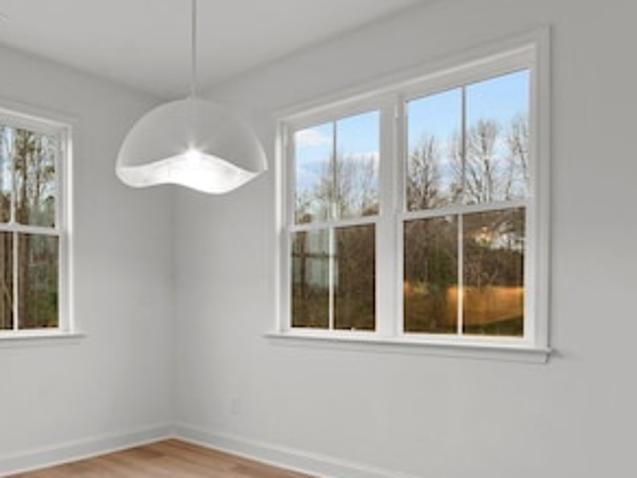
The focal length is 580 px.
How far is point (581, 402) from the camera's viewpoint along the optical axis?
2.98 meters

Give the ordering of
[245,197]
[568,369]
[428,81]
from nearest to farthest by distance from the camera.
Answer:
[568,369] < [428,81] < [245,197]

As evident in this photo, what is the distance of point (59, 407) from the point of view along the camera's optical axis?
12.2 feet

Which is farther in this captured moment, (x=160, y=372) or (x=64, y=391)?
(x=160, y=372)

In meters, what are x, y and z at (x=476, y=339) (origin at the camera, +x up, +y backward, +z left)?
(-0.56, -3.35, -0.82)

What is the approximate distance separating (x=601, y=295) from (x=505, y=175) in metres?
0.79

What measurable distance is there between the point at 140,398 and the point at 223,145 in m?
2.89

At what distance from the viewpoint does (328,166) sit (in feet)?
13.4

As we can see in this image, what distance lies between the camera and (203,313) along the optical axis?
449 cm

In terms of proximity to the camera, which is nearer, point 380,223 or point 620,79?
point 620,79

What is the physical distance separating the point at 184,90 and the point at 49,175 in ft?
4.31

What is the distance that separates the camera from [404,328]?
11.9 feet

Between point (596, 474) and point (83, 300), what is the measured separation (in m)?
3.25

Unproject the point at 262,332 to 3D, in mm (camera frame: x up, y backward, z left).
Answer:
(-681, -4119, 418)

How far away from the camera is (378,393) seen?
141 inches

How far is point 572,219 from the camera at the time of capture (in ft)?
10.2

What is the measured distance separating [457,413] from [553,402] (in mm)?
479

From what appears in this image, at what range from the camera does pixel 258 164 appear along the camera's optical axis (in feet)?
7.54

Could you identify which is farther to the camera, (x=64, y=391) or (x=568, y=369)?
(x=64, y=391)

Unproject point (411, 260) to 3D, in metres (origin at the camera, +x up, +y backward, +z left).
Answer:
(-0.15, -3.64, -0.51)

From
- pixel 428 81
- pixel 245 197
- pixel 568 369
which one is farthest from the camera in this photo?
pixel 245 197

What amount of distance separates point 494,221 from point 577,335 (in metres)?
0.72

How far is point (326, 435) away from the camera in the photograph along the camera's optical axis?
375cm
